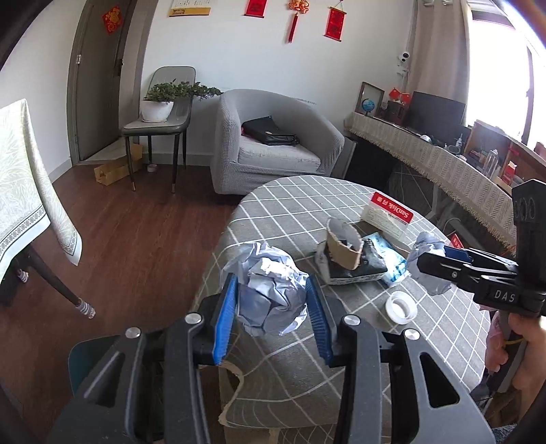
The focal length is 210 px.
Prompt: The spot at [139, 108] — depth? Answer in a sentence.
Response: I'd estimate 1.23 metres.

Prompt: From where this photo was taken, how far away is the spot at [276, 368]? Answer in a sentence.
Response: That's 0.13 metres.

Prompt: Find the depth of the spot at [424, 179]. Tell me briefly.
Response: Maybe 1.27 metres.

